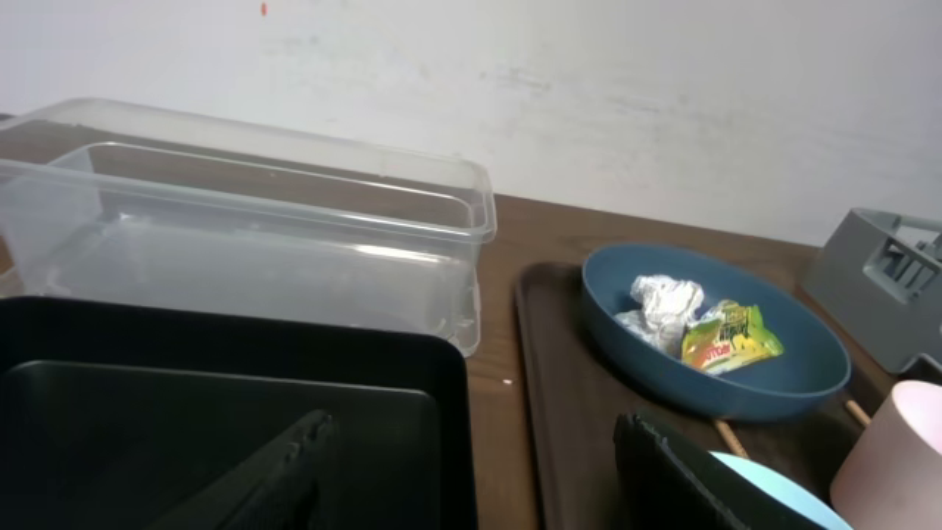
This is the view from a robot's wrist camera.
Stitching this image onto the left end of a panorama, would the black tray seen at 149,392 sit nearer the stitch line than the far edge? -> No
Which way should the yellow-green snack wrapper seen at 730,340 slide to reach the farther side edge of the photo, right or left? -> Left
